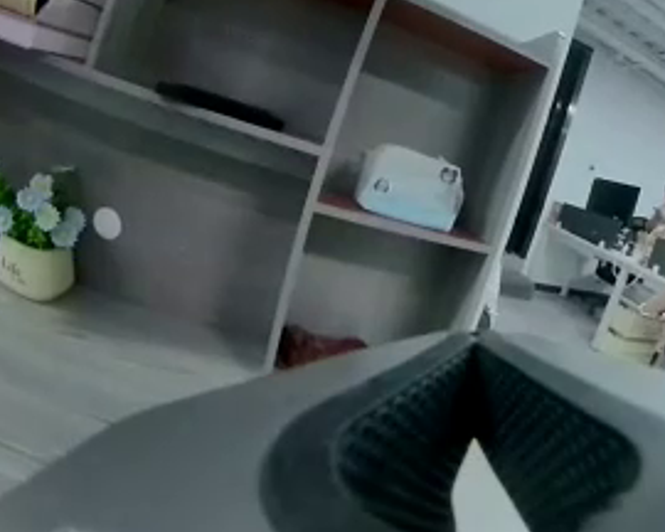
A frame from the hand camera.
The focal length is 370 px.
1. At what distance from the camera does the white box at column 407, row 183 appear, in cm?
about 47.3 centimetres
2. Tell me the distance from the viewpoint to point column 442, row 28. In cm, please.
about 39.9 centimetres
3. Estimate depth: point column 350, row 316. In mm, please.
about 640 millimetres
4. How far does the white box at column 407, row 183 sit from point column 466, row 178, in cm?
about 14.6 centimetres
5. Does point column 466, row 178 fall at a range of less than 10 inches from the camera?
no
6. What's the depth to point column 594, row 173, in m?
about 2.983 metres
